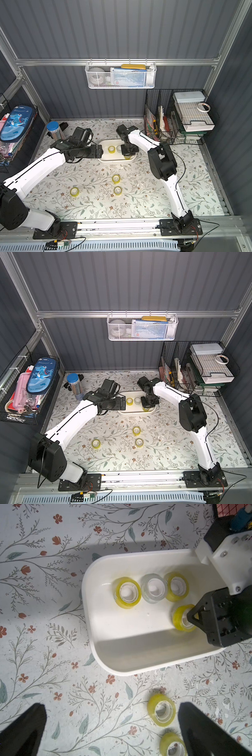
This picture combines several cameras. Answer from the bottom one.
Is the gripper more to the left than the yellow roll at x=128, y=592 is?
Yes
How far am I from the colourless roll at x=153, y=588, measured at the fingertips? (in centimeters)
approx 24.0cm
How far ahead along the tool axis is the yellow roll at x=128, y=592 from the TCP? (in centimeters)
Around 21.0cm to go.
